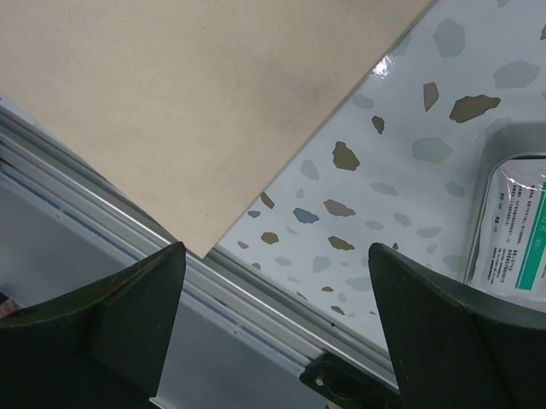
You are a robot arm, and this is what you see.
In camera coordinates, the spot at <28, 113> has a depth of 29 centimeters.
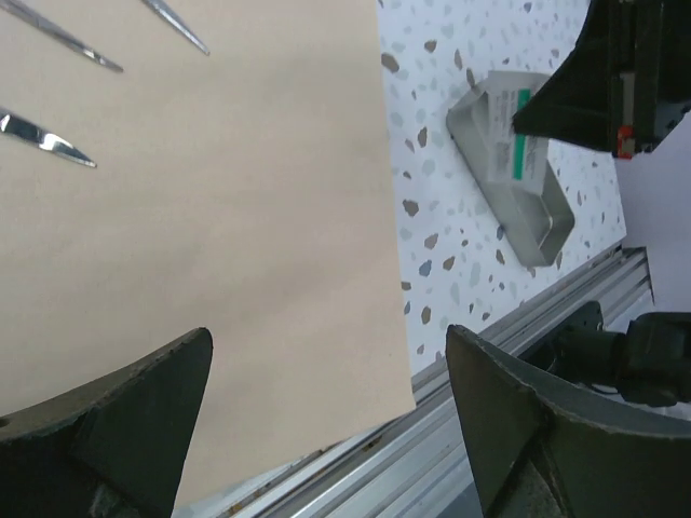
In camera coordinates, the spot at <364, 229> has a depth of 34 centimeters.
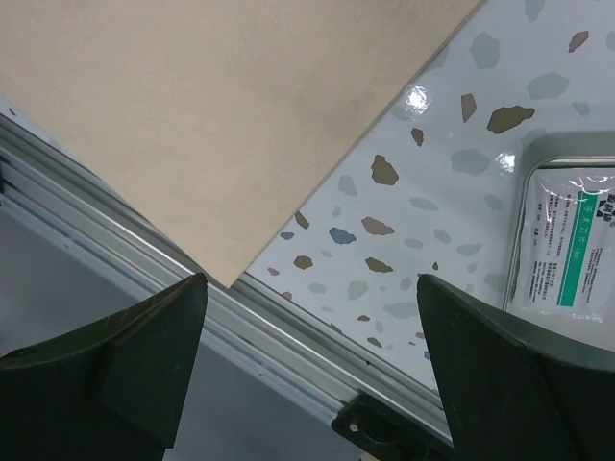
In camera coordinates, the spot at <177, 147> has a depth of 27 centimeters.
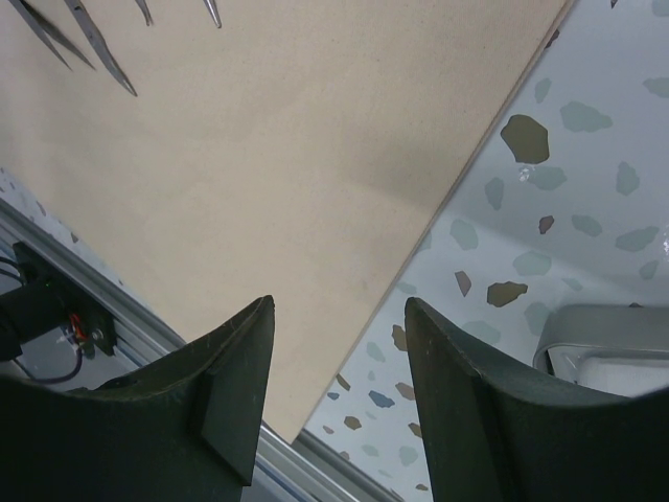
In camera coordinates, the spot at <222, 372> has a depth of 8 centimeters.
